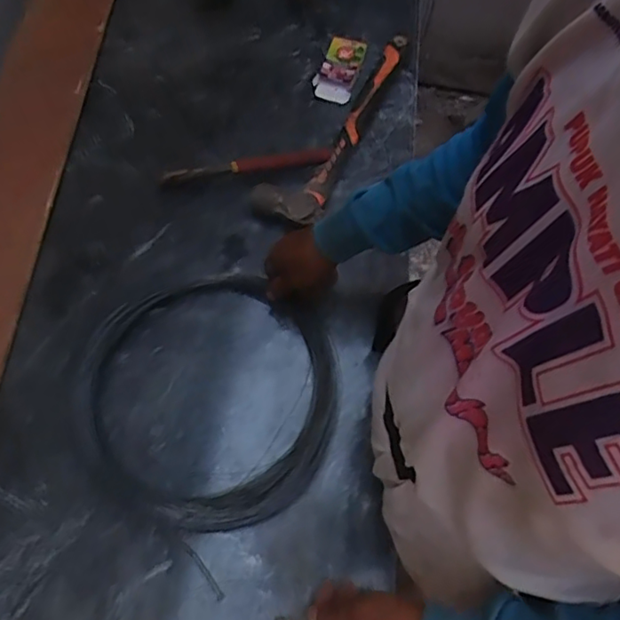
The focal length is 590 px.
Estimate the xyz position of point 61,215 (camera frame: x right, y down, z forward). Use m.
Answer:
(-0.319, -0.122, 0.764)

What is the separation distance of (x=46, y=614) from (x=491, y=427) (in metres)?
0.50

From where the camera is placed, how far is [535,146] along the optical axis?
0.29 metres

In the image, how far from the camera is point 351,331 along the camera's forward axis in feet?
2.35

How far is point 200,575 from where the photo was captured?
1.981ft

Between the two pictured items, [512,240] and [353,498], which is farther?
[353,498]

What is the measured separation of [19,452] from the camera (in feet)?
2.10

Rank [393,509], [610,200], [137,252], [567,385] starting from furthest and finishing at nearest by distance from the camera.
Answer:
[137,252], [393,509], [567,385], [610,200]

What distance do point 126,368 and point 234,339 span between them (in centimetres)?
12.8

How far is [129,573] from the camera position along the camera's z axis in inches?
23.72

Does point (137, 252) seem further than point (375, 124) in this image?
No

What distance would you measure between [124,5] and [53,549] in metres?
0.79

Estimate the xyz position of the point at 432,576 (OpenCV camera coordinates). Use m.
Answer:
(0.119, 0.259, 0.577)

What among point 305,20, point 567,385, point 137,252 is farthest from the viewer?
point 305,20

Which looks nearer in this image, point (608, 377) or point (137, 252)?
point (608, 377)

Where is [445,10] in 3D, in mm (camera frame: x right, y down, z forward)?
(388, -859, 1704)

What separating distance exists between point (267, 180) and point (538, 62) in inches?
19.73

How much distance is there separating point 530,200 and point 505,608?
1.042 ft

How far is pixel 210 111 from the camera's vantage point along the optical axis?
2.818 ft

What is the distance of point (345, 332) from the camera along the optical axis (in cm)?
71.6

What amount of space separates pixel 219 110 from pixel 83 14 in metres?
0.37

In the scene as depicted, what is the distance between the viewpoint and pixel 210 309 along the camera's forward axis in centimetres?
72.7

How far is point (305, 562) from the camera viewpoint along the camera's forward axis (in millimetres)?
609
